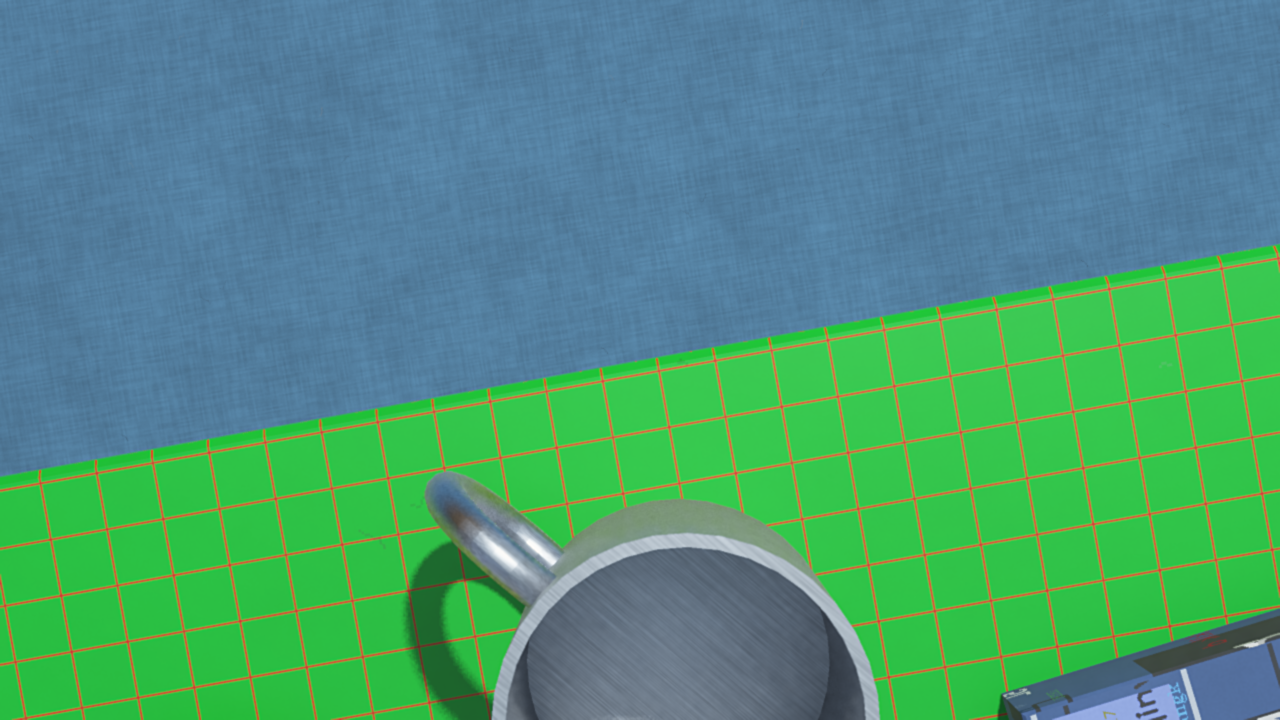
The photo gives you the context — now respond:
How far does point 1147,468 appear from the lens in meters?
0.672

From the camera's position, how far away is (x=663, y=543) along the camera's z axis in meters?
0.558

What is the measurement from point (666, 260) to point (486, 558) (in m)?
1.023

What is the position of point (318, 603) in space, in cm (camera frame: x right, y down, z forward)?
(-8.5, 6.4, 67.2)

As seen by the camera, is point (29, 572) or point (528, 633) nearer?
point (528, 633)

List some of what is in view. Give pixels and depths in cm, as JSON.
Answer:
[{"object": "mug", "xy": [659, 615], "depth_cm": 66.8}]

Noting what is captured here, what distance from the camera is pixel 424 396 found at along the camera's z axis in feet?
5.221

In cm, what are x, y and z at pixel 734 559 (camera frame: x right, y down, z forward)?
(2.5, 5.2, 66.8)

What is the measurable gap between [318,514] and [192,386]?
940 mm

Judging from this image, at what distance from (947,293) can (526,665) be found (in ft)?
3.152

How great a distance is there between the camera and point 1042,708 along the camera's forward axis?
636 mm

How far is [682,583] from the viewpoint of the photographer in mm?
668

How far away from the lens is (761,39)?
1589mm

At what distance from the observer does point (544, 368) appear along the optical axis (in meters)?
1.591

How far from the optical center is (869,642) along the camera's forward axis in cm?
67.2

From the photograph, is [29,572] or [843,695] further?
[29,572]

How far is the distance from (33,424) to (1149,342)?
105.5cm

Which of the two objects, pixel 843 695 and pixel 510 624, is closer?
pixel 843 695
